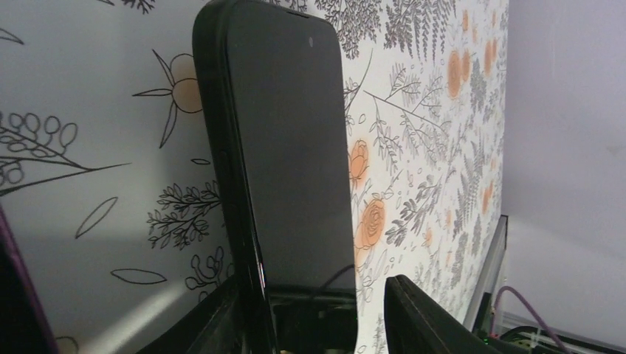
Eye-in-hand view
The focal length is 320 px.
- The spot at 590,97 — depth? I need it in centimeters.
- 50 centimeters
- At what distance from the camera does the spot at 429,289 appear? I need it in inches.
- 11 inches
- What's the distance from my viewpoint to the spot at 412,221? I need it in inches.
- 9 inches
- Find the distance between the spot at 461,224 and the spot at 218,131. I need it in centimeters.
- 34 centimeters
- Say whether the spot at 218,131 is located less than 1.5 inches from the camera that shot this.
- No
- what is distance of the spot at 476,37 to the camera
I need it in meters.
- 0.33 meters
